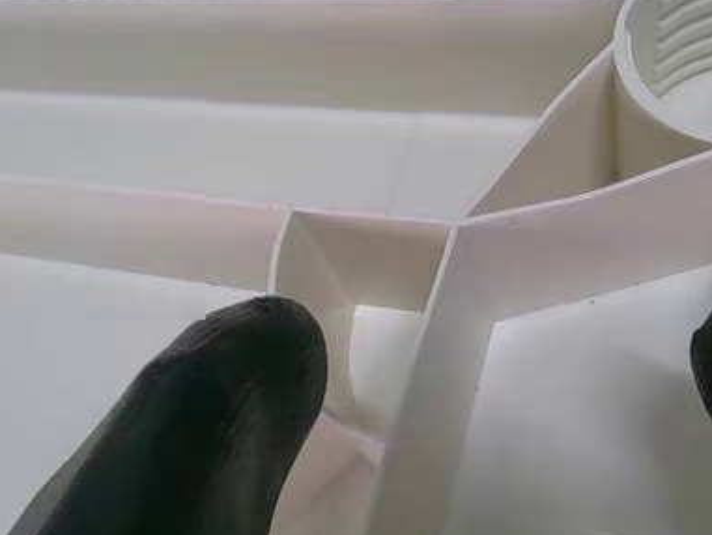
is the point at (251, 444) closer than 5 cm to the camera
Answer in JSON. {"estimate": false}
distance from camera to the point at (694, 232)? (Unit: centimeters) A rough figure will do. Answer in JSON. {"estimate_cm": 13}
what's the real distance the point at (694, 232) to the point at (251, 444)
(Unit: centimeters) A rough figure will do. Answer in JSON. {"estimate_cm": 9}
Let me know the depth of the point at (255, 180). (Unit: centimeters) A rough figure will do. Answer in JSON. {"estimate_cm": 19}
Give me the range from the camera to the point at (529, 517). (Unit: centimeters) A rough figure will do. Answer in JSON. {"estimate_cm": 13}
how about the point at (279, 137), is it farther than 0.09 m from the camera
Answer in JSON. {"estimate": true}
